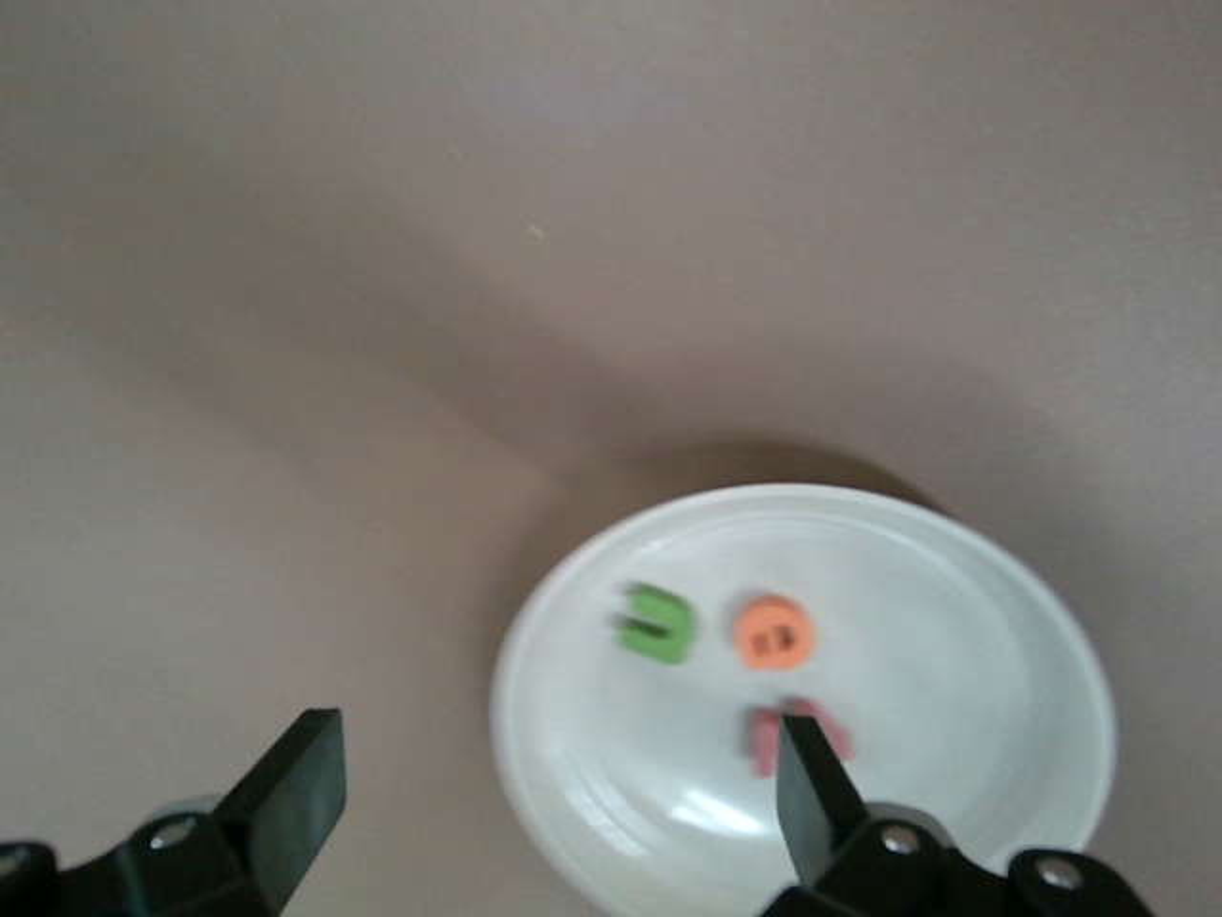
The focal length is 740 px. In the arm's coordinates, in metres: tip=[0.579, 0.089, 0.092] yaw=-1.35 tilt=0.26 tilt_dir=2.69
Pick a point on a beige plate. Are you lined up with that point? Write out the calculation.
Beige plate: at (993, 631)
Going straight down, the gripper lands at: (623, 560)
Offset right in the image ~ 0.118 m
Offset up in the image ~ -0.017 m
Image right, in the arm's axes = (cos(yaw), sin(yaw)) = (cos(-1.35), sin(-1.35)) = (0.219, -0.976)
Image up, in the arm's axes = (-sin(yaw), cos(yaw)) = (0.976, 0.219)
Move = offset right * image right + offset up * image up = 0.118 * (0.219, -0.976) + (-0.017) * (0.976, 0.219) = (0.009, -0.119) m
Target = tip + move = (0.579, 0.089) + (0.009, -0.119) = (0.588, -0.030) m
Distance to move = sqrt(0.009**2 + (-0.119)**2) = 0.119 m
Lined up (within 0.02 m)? 0.119 >= 0.02, so no
